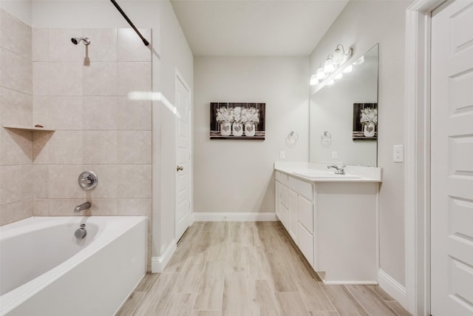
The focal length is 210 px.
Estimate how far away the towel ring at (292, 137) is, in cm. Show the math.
Edge pixels: (292, 130), (292, 145)
Real span: about 22.4 cm
Span in the image = 145 - 130 = 15 px
Depth = focal length * real span / span in the image = 210 * 22.4 / 15 = 313.6 cm
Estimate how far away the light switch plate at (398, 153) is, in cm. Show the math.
Edge pixels: (398, 144), (398, 162)
Real span: about 12.6 cm
Span in the image = 162 - 144 = 18 px
Depth = focal length * real span / span in the image = 210 * 12.6 / 18 = 147.0 cm
